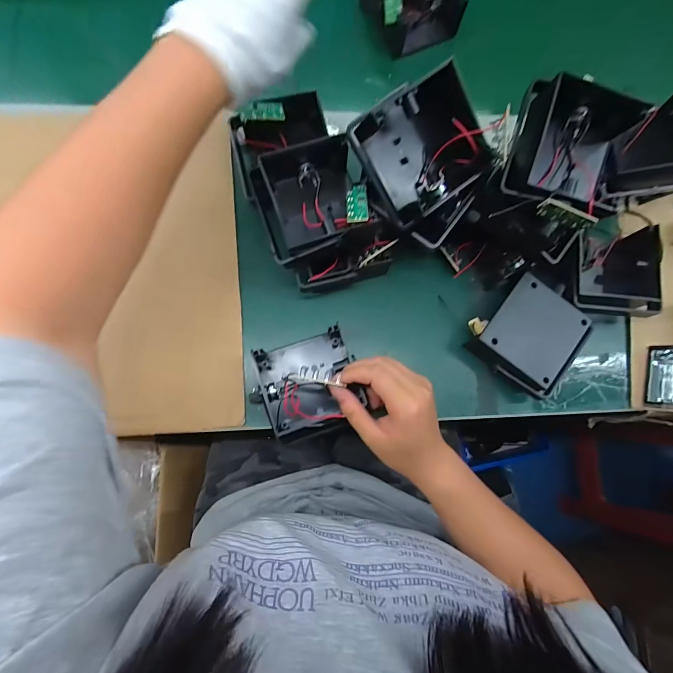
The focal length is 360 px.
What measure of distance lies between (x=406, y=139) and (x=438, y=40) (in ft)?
0.721

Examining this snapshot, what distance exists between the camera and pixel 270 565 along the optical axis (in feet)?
0.829

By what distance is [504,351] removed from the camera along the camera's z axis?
0.327 meters

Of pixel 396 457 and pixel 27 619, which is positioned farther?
pixel 396 457

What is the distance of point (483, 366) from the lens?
0.360 meters

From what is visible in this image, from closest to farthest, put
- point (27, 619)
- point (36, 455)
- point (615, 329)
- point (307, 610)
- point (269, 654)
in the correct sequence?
point (27, 619) < point (36, 455) < point (269, 654) < point (307, 610) < point (615, 329)

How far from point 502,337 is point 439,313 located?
0.069 m

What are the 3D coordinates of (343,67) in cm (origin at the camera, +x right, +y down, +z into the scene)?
(1.1, -35.5, 49.9)

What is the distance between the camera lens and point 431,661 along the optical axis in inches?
7.65

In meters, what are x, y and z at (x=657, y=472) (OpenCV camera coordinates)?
(0.826, 0.353, 0.876)

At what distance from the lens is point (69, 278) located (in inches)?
9.25

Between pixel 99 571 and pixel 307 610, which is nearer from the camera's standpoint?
pixel 99 571

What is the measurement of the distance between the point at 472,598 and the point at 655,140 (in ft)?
1.490

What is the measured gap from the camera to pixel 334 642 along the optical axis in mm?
213

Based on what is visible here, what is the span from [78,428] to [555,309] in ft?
1.275

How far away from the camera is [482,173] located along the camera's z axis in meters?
0.305

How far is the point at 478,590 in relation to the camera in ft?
0.850

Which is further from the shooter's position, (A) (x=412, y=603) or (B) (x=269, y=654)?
(A) (x=412, y=603)

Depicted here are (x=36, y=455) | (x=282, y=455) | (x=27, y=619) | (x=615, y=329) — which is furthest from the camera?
(x=282, y=455)

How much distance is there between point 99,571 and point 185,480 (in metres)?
0.376

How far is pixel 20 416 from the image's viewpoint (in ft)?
0.618

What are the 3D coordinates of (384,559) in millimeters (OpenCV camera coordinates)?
(39, 179, 274)

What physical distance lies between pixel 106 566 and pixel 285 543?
121 mm
